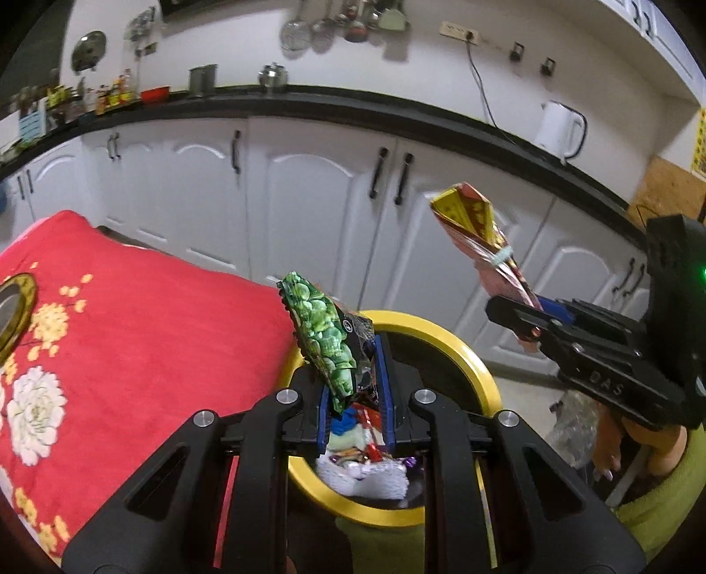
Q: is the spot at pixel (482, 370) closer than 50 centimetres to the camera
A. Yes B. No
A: A.
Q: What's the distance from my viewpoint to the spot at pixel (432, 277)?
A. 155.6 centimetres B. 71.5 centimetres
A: B.
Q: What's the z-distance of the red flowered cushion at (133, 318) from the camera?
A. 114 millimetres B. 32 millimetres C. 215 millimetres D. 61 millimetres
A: C.
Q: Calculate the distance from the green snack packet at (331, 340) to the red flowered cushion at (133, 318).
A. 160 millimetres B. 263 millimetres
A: B.
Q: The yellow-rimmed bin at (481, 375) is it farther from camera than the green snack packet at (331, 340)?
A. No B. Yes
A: B.
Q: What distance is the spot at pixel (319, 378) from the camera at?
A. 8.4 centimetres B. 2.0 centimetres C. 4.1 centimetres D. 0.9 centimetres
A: A.
